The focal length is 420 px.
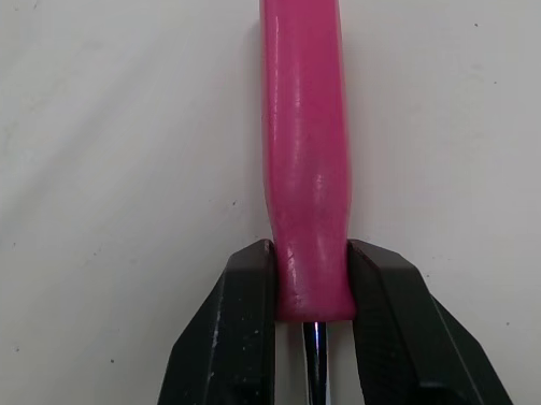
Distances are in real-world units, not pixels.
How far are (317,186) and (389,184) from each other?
0.081ft

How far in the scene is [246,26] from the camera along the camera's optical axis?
12.3cm

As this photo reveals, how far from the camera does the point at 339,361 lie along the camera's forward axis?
0.309 ft

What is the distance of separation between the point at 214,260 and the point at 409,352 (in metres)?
0.055

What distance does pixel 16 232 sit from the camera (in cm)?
10.5

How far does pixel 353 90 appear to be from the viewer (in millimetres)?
116

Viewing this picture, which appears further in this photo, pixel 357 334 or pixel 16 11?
pixel 16 11

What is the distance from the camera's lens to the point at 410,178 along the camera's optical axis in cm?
10.8

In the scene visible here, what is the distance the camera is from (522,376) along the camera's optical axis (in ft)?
0.305

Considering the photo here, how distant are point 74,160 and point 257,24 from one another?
0.208ft

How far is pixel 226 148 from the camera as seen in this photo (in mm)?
112

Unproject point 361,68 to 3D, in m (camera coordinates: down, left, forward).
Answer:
(-0.037, -0.025, 0.118)

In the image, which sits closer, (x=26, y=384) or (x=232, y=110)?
(x=26, y=384)

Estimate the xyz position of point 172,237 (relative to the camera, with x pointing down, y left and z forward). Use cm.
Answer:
(0.9, 2.4, 10.5)

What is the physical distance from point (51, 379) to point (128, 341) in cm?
1.9

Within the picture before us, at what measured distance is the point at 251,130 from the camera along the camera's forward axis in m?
0.113

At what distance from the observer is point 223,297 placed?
72 mm

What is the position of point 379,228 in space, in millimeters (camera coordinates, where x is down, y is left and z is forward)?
(7, -27, 104)

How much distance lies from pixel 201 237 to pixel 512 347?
3.07 inches

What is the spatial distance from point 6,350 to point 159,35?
0.297ft

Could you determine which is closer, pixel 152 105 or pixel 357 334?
pixel 357 334
